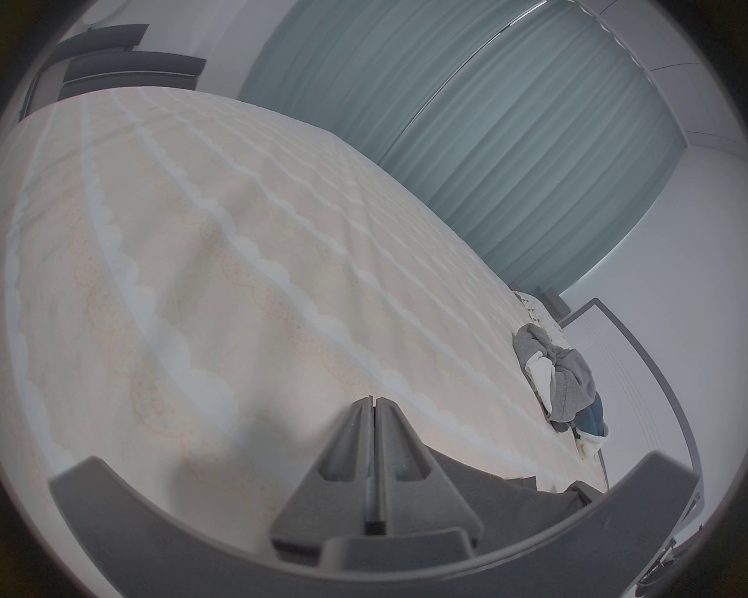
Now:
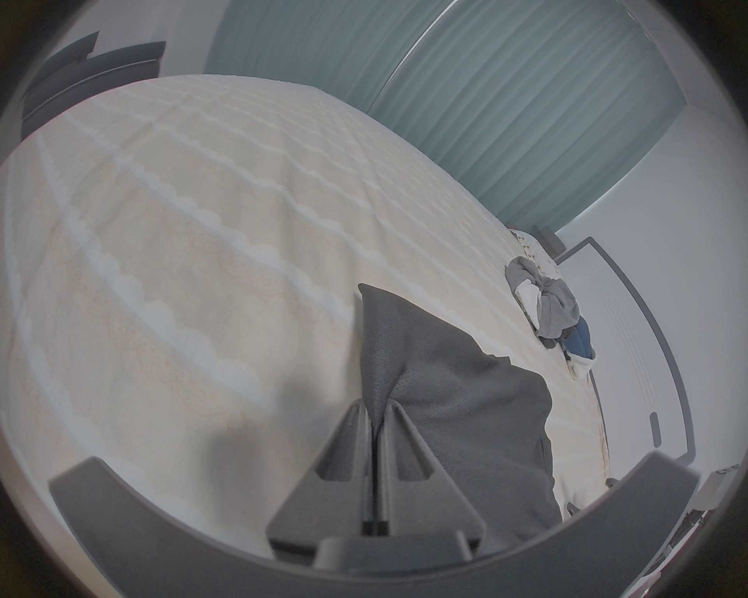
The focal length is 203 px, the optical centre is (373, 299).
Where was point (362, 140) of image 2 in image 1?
[364, 183]
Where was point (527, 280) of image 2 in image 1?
[539, 353]
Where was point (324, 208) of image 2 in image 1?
[274, 246]
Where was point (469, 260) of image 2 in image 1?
[473, 330]
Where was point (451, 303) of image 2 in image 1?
[445, 399]
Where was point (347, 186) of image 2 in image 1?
[323, 224]
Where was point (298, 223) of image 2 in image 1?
[222, 262]
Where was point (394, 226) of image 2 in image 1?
[377, 281]
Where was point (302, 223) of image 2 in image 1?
[227, 263]
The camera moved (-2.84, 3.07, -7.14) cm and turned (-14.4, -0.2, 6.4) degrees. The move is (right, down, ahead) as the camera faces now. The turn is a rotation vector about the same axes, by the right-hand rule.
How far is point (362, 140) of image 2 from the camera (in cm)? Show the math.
In image 1: (364, 183)
Lens distortion: too large to triangulate
Depth ≈ 44.0 cm
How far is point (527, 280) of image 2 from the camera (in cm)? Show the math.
In image 1: (539, 353)
Lens distortion: too large to triangulate
Depth ≈ 42.7 cm
